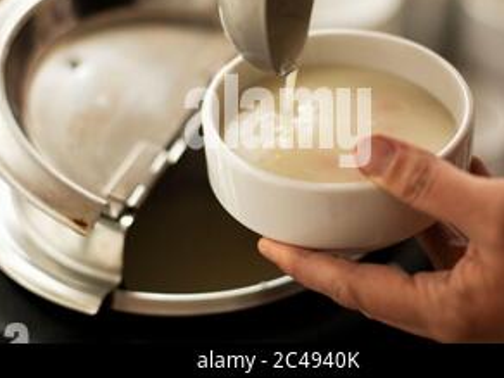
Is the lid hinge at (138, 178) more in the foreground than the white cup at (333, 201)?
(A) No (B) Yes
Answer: A
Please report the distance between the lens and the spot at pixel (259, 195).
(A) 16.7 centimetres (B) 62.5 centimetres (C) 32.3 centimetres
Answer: B
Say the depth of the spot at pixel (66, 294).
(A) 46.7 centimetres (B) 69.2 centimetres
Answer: B
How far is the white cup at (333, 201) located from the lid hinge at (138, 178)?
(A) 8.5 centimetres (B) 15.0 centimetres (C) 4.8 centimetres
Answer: B
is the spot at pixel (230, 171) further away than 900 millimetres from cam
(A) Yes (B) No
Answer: B
